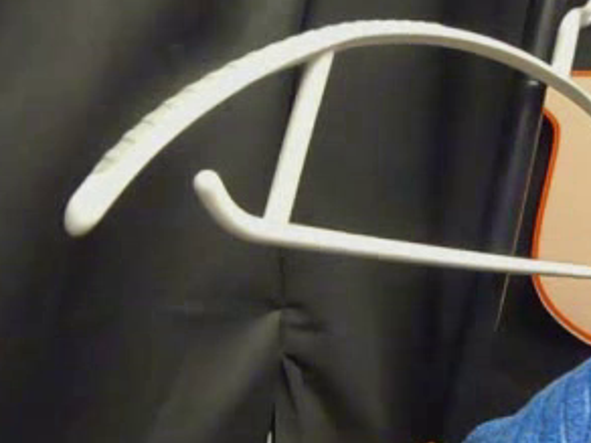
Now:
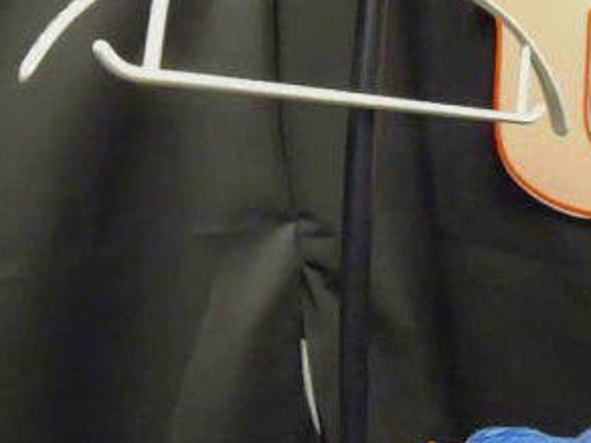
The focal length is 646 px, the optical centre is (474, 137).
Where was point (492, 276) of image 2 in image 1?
[494, 399]
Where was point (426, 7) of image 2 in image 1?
[466, 87]
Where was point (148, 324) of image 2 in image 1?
[102, 411]
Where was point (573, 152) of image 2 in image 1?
out of view
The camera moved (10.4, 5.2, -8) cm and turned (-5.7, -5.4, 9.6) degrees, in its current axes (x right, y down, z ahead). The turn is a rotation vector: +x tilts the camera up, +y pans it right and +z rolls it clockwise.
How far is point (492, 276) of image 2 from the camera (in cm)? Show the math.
Same point in image 1: (494, 399)
Lens distortion: too large to triangulate
Depth by eye ≈ 71.6 cm
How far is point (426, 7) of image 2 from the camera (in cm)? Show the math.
Same point in image 1: (466, 87)
Lens distortion: too large to triangulate
Depth by eye ≈ 75.0 cm
